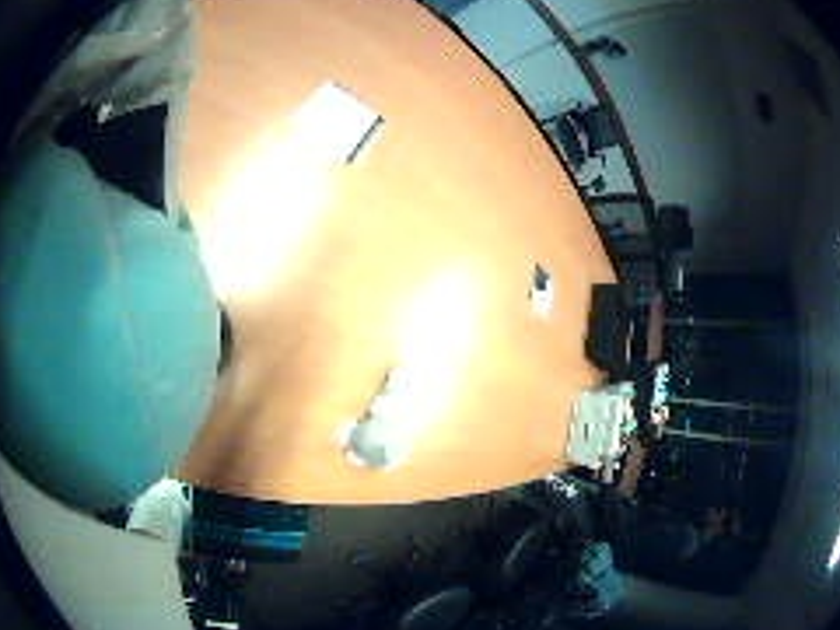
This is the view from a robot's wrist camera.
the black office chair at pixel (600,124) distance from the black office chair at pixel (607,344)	226.9 cm.
